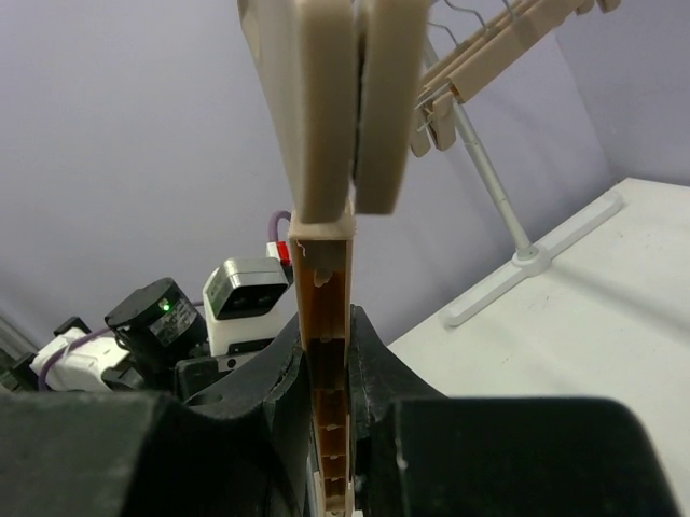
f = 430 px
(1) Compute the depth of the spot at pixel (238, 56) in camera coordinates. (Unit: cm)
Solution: 64.0 centimetres
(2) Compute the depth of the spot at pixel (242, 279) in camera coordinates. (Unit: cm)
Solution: 26.6 centimetres
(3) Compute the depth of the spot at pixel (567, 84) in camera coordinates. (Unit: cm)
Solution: 74.5 centimetres
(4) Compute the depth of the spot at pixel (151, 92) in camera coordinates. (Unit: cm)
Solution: 63.4 centimetres
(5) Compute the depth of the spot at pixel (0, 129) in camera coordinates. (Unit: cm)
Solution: 61.6 centimetres
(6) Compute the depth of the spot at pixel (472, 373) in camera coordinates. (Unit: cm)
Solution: 61.4 centimetres
